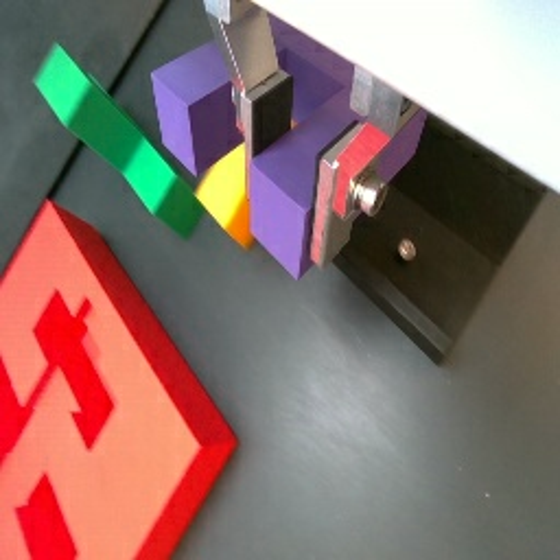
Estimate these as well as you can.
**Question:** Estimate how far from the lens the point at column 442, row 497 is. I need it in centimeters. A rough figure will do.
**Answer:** 20

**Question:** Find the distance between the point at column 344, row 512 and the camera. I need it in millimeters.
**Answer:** 216

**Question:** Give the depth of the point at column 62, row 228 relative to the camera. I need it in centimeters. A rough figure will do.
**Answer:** 29

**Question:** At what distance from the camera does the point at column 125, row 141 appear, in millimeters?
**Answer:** 279

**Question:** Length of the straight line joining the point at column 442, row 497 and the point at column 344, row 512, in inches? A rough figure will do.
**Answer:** 2

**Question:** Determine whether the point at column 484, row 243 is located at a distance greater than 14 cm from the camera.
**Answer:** yes

